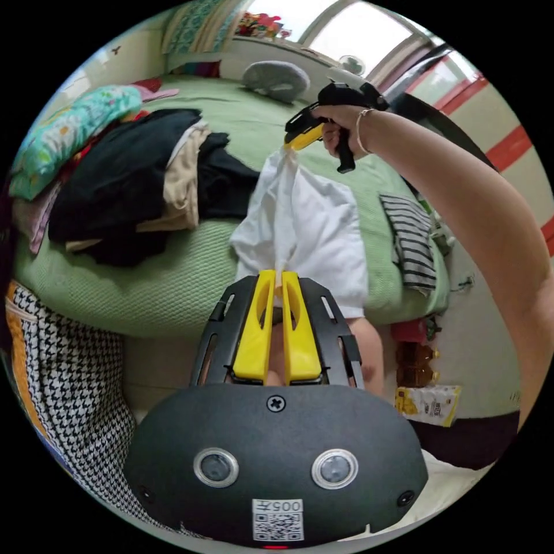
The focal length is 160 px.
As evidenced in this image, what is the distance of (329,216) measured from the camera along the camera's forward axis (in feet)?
1.178

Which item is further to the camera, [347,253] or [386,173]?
[386,173]

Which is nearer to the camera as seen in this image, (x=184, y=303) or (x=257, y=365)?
(x=257, y=365)

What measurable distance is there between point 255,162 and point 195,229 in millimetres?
238

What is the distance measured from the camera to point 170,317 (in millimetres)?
224

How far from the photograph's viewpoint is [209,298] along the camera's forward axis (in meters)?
0.247

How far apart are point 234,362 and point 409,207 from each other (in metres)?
0.740

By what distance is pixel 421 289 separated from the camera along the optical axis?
1.456 ft

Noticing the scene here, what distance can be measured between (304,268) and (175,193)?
9.86 inches

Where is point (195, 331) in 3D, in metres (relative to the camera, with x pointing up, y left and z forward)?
(-0.086, 0.142, 0.247)

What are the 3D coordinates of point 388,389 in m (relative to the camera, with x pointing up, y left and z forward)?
(-0.851, -0.856, 0.924)

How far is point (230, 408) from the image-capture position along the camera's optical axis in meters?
0.044

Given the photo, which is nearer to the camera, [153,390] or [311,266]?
[311,266]

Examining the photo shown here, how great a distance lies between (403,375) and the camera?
94.1cm

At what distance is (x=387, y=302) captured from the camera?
0.392m

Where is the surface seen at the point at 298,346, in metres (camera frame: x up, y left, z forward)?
(-0.031, -0.009, 0.073)

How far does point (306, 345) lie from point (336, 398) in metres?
0.030

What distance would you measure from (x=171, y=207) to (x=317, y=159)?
49.9 cm

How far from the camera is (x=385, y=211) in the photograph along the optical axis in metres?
0.501

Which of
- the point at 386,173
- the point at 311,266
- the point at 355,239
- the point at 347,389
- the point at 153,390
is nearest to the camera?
the point at 347,389

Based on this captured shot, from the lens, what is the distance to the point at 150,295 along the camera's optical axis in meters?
0.208

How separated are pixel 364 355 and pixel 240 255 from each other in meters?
0.289

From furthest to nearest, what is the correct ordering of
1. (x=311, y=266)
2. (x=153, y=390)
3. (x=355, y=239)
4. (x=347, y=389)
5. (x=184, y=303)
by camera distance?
(x=153, y=390) → (x=355, y=239) → (x=311, y=266) → (x=184, y=303) → (x=347, y=389)
